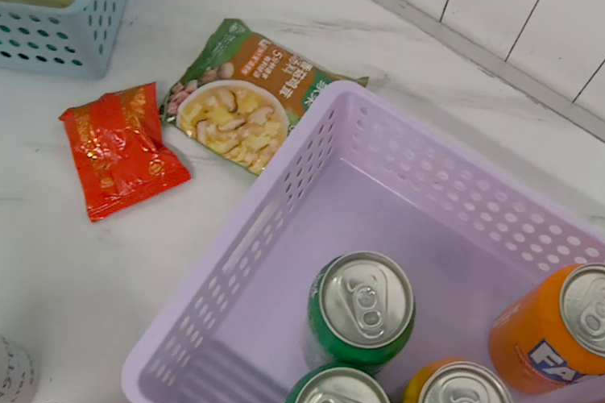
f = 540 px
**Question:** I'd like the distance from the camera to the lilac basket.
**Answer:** 47.1 cm

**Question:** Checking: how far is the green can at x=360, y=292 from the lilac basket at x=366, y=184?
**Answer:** 17.2 cm

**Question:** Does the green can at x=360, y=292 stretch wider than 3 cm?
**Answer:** yes

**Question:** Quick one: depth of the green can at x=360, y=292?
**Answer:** 31.8 cm

